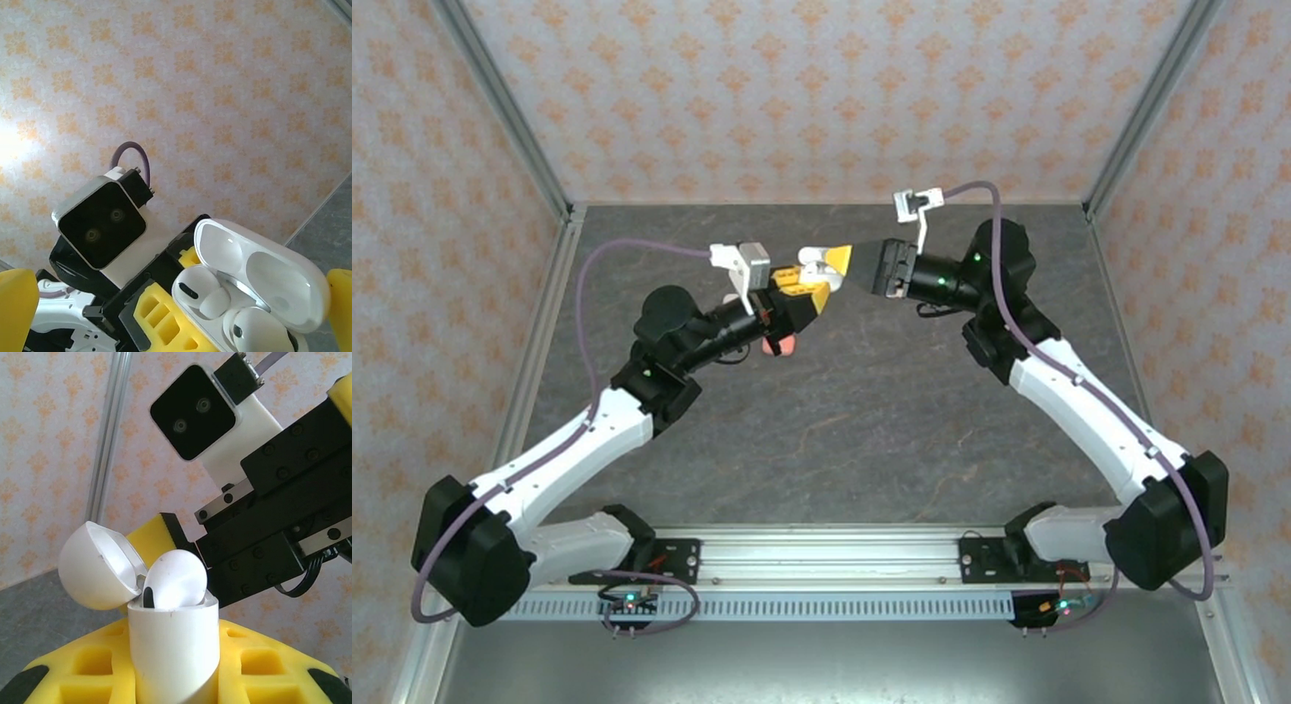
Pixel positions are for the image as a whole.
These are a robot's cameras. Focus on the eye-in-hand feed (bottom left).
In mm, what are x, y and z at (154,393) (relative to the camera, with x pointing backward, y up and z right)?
(-734, 344, -55)

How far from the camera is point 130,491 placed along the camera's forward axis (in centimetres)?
81.7

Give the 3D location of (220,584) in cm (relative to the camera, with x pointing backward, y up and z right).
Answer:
(-16.7, -3.3, 2.6)

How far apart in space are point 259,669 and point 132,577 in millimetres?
38

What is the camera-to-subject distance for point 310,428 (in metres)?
0.136

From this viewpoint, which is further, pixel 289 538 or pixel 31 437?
pixel 31 437

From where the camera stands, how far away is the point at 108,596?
62 millimetres

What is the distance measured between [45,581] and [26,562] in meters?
0.068

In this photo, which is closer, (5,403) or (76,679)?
(76,679)

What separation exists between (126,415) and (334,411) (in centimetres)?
72.4

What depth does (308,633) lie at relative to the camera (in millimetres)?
685

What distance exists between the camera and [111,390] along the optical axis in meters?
0.751

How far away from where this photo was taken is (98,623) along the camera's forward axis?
0.623m

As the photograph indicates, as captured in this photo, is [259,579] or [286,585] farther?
[286,585]

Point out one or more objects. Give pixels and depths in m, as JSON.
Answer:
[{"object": "white earbud", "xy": [174, 579], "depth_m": 0.065}, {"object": "white charging case", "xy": [172, 639], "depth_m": 0.057}]

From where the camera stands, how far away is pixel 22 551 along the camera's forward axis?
0.699m

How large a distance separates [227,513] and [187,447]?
0.046 meters

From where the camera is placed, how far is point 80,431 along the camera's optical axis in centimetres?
72.4
